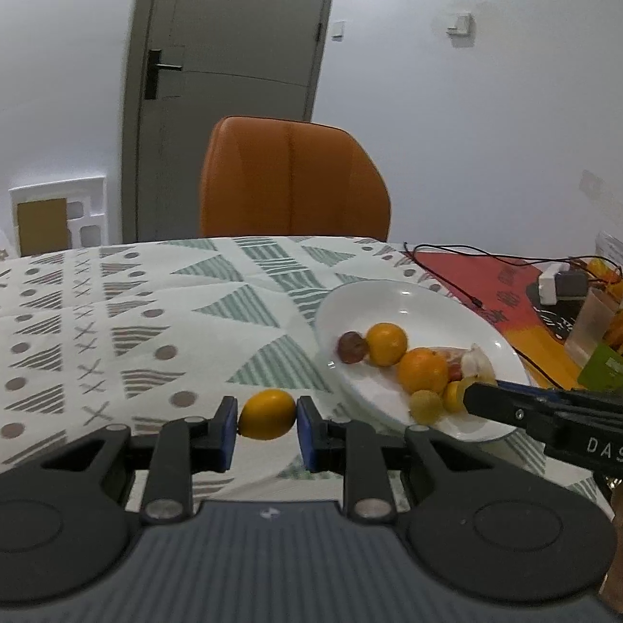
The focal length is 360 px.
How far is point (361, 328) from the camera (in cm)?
32.2
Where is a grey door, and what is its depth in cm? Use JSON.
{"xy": [225, 72], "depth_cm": 128.5}
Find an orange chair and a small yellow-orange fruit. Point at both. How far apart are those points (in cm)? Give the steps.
Orange chair: at (294, 178), depth ~ 75.1 cm
Small yellow-orange fruit: at (268, 410), depth ~ 13.7 cm
Difference across the image ~ 35.7 cm
Depth difference = 75.1 - 13.7 = 61.4 cm
Straight-line distance = sqrt(difference across the image**2 + depth difference**2) = sqrt(35.7**2 + 61.4**2) = 71.0 cm
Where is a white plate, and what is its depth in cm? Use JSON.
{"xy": [369, 295], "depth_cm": 34.0}
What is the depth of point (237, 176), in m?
0.638
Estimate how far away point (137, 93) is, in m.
1.206
